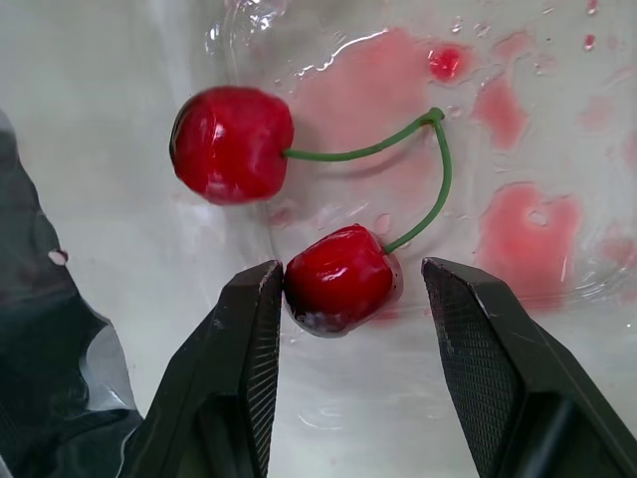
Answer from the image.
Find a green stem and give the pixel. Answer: (446, 174)
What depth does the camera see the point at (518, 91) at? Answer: 95 mm
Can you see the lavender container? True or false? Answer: false
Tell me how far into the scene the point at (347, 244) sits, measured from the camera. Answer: 101 mm
